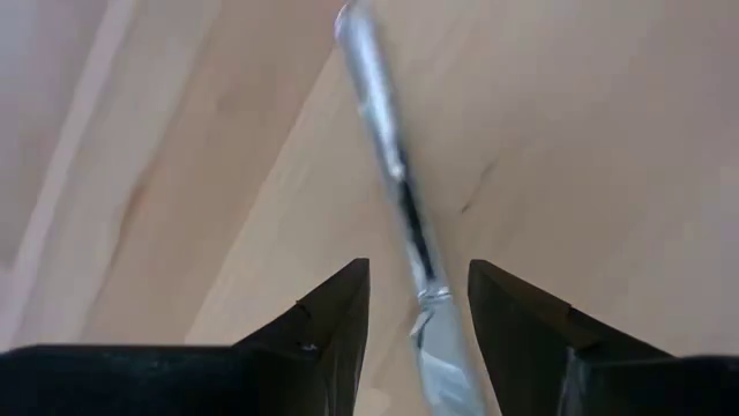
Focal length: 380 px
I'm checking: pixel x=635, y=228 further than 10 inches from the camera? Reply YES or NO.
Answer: NO
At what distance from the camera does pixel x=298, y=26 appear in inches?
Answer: 5.5 inches
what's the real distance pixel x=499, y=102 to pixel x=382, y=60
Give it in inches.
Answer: 1.8 inches
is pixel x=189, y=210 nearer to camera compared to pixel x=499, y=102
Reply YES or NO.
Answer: NO
